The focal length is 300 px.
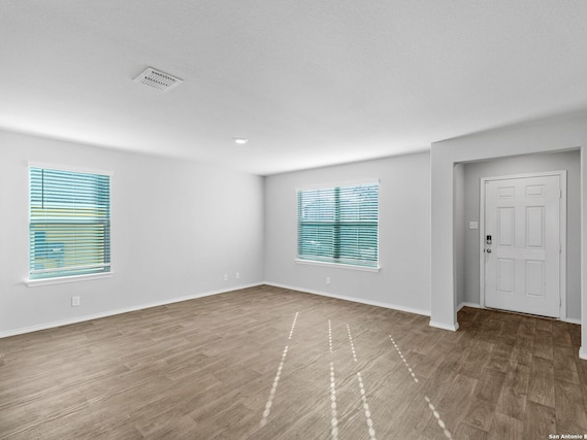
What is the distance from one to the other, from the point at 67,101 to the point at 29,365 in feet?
8.21

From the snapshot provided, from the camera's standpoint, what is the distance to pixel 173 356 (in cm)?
319

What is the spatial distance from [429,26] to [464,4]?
0.63 ft

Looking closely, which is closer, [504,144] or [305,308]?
[504,144]

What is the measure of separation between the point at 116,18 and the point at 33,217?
11.5 ft

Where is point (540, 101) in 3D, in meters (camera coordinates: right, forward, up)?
(2.14, 2.54, 1.03)

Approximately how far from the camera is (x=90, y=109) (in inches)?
117

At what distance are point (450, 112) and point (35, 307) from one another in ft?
17.5

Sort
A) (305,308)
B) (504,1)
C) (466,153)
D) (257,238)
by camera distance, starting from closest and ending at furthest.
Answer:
(504,1) < (466,153) < (305,308) < (257,238)

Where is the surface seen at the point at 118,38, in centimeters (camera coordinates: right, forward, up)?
(-100, 180, 104)

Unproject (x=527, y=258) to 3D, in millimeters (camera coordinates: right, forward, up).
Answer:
(3430, 4299, -559)

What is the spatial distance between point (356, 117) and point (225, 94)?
1314 millimetres

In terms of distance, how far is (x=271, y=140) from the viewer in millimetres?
3959

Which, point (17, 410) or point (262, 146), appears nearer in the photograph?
point (17, 410)

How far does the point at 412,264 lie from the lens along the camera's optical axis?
4652 mm

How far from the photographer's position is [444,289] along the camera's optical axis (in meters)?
3.87

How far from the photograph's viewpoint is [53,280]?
4.10 m

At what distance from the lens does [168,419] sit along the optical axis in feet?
7.04

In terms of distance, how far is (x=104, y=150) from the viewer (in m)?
4.56

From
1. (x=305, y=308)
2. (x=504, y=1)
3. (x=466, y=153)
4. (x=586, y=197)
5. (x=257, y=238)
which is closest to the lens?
(x=504, y=1)

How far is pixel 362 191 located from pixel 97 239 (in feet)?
13.8

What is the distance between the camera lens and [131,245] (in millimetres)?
4847

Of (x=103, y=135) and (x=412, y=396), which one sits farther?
(x=103, y=135)
